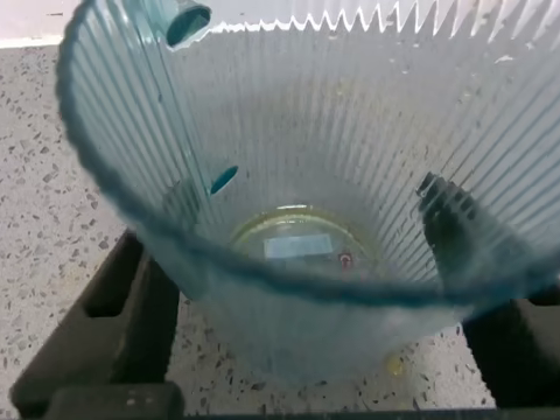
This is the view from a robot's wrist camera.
distance camera pixel (30, 168)
Roughly is fine.
Roughly 17 cm from the viewpoint.
pixel (23, 233) further from lens than pixel (539, 386)
Yes or no?
yes
Q: distance between pixel (539, 386) and pixel (23, 233)? Roughly is fine.
Around 17 cm, point to point.
How far do you reckon pixel (151, 312) is from pixel (30, 168)? Roughly is fine.
About 13 cm.
how far apart pixel (237, 348) and pixel (498, 373)
Roughly is fine.
Roughly 9 cm in a straight line.
